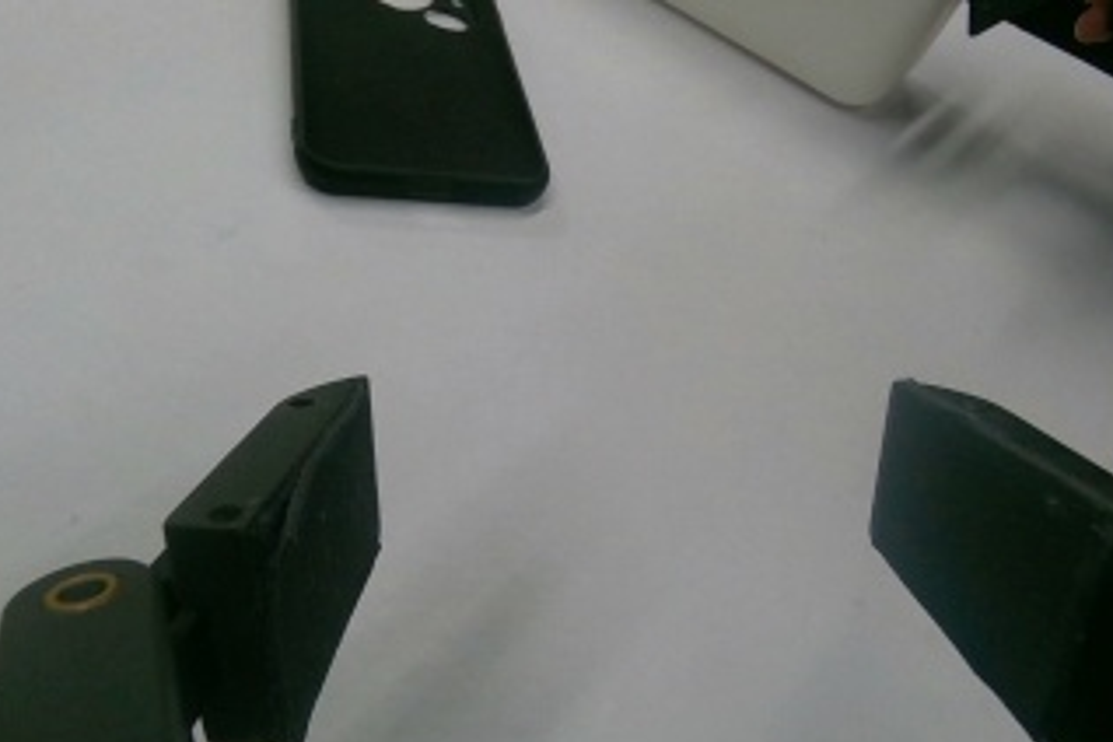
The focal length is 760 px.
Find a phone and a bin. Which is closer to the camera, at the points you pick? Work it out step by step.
Phone: pixel (411, 96), depth ≈ 25.9 cm
Bin: pixel (824, 43), depth ≈ 33.1 cm
Comparison: 25.9 < 33.1
Closer: phone
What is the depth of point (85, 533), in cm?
14.9
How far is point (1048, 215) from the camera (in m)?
0.34
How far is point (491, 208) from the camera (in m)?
0.24
